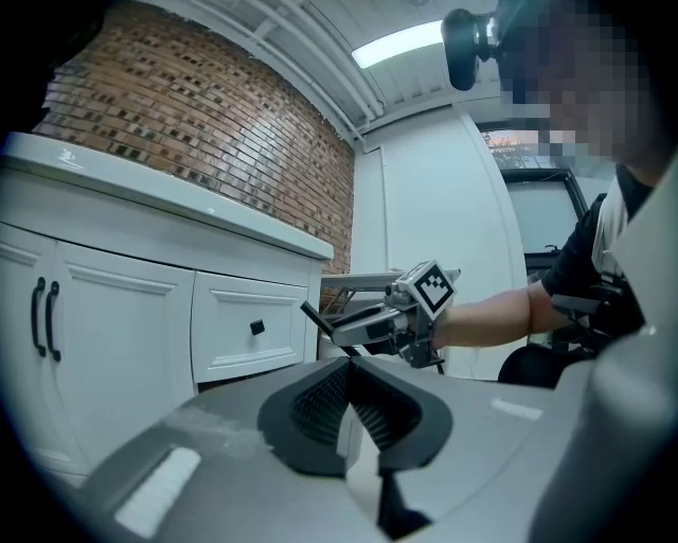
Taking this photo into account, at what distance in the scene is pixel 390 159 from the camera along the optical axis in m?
1.465

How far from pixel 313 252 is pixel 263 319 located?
0.227 metres

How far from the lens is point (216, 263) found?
0.913 ft

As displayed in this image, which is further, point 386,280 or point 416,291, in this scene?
point 386,280

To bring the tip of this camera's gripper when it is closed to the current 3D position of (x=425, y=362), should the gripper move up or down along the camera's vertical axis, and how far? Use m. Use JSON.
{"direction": "down", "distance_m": 0.091}

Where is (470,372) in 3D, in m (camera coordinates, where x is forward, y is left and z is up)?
(0.760, -0.835, -0.650)

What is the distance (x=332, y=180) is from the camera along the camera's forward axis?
138.0cm

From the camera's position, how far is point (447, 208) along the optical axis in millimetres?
1083

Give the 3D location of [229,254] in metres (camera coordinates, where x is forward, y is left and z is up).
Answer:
(0.300, 0.238, 0.039)

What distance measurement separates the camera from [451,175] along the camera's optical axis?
109.0 centimetres

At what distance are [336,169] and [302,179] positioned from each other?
0.549m

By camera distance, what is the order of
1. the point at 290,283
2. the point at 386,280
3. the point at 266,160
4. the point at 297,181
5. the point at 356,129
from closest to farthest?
the point at 290,283 → the point at 386,280 → the point at 266,160 → the point at 297,181 → the point at 356,129

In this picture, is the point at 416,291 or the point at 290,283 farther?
the point at 290,283

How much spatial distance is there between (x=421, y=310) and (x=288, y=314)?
0.334m

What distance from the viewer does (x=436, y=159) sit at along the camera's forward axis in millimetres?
1183

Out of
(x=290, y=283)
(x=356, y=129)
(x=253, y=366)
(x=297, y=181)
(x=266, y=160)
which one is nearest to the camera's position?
(x=253, y=366)

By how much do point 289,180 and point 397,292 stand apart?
1101 millimetres

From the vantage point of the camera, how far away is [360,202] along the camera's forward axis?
1.566 meters

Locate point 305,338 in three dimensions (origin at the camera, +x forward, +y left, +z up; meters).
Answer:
(0.449, 0.105, -0.199)

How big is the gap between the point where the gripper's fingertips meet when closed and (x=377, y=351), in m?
0.186

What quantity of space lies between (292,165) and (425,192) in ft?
3.603

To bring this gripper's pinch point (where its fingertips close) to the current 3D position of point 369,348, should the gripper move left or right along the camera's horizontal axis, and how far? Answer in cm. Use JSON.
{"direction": "right", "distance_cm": 4.1}

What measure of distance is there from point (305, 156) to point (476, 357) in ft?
6.312

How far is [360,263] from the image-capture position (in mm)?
1423

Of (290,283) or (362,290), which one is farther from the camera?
(362,290)

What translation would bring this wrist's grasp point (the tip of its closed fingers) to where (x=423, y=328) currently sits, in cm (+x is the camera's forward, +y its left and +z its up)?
(9.1, -10.6, -2.5)

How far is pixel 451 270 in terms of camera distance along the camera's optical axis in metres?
0.506
